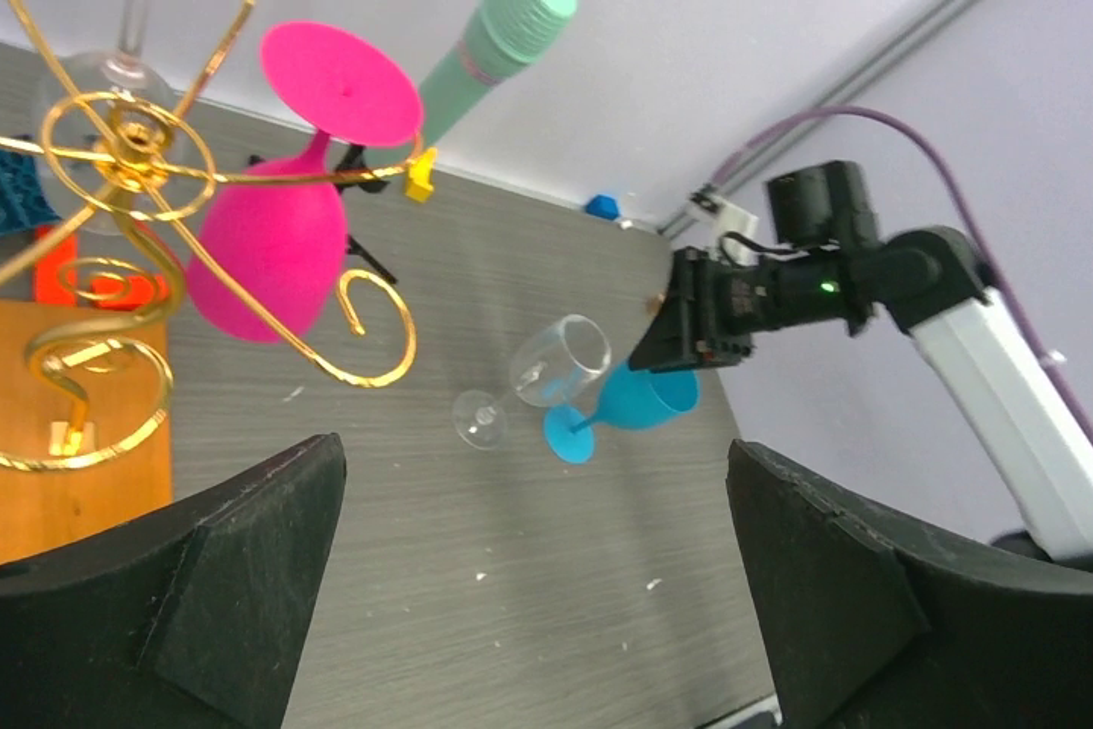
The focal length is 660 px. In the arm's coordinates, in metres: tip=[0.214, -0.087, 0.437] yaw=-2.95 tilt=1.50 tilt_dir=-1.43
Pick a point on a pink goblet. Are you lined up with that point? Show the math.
Pink goblet: pixel (274, 228)
Spot straight below the gripper: (164, 690)
Offset right in the picture ≈ -0.051 m (measured parallel to the ground, though from here the point appears right of the landing spot)
Offset up in the picture ≈ 0.184 m
Picture right, in the arm's axes = (cos(yaw), sin(yaw)) = (cos(-2.95), sin(-2.95)) = (-0.982, -0.190)
Picture up, in the arm's axes = (-sin(yaw), cos(yaw)) = (0.190, -0.982)
Move = offset right · picture right + offset up · picture up = -0.051 · (-0.982, -0.190) + 0.184 · (0.190, -0.982) = (0.085, -0.171) m
Goal = tip + move = (0.214, -0.087) + (0.085, -0.171) = (0.299, -0.258) m
Length of the move = √(0.085² + (-0.171)²) = 0.191 m
Lined up (within 0.02 m)? 0.191 ≥ 0.02, so no
